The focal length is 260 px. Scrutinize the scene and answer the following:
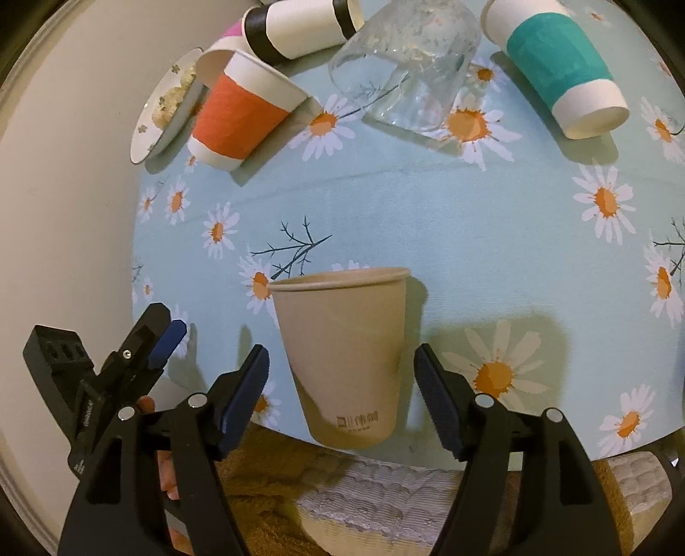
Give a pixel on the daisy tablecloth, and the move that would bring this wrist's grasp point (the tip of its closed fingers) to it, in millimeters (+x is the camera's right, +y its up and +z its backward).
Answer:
(428, 223), offset (51, 72, -16)

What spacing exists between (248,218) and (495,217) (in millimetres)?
183

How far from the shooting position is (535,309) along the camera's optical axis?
118 mm

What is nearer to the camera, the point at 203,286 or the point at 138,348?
the point at 138,348

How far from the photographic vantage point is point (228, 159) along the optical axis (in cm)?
18.1

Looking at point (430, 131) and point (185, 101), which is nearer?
point (430, 131)

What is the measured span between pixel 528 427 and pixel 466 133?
0.160m

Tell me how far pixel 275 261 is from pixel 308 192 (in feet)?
0.186

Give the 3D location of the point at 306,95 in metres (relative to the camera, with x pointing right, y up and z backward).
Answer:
(-0.026, 0.148, -0.167)

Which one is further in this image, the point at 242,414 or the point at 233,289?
the point at 233,289

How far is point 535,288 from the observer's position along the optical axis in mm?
118

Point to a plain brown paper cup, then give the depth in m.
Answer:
[346,359], 0.104 m

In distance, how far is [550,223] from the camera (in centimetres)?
11.2

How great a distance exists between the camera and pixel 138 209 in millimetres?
328

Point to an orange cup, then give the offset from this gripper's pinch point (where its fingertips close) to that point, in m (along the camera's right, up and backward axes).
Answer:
[243, 115], offset (-0.070, 0.158, -0.023)

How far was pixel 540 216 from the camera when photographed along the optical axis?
11.5cm

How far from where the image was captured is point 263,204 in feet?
0.656

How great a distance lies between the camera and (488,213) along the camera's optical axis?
12.9 cm

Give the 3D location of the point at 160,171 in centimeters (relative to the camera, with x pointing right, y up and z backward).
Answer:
(-26.3, 16.6, -29.4)

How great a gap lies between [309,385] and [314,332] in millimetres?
29

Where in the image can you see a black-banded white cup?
(299, 28)

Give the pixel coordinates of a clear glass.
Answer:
[407,64]

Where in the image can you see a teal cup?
(561, 69)
